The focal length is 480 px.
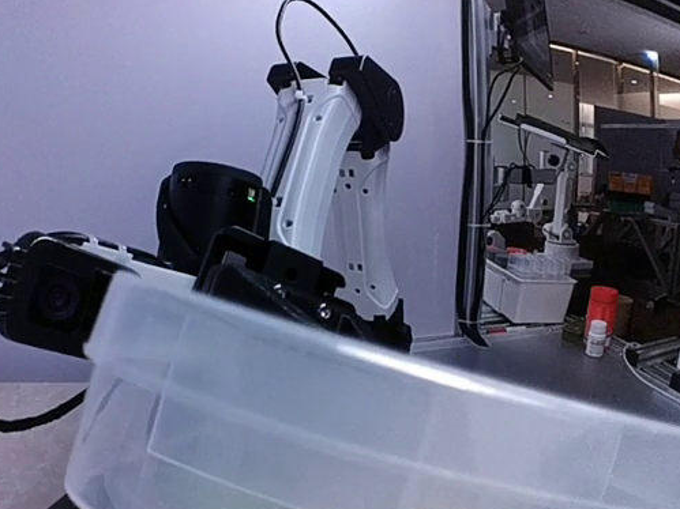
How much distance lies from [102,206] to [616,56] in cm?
542.7

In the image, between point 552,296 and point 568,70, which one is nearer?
point 552,296

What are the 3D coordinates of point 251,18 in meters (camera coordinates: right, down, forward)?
(-0.133, -0.370, 0.683)

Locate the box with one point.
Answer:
(390, 445)

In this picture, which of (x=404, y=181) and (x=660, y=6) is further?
(x=660, y=6)

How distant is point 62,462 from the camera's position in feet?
1.460

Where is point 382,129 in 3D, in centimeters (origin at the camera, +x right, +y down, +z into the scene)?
(4.0, -11.5, 43.5)

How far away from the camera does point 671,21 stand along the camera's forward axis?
373.5 centimetres

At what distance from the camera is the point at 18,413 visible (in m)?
0.531

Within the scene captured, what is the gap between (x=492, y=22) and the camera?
2.483 feet

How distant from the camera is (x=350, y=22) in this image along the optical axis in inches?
28.44

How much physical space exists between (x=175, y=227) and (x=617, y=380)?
699 mm

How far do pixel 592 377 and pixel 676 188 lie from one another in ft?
11.114

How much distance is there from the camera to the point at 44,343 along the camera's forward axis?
13.0 centimetres

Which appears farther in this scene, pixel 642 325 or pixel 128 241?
pixel 642 325

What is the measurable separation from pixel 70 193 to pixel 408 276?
577 millimetres

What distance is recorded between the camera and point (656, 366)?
2.269ft

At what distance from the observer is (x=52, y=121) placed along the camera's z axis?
0.635 m
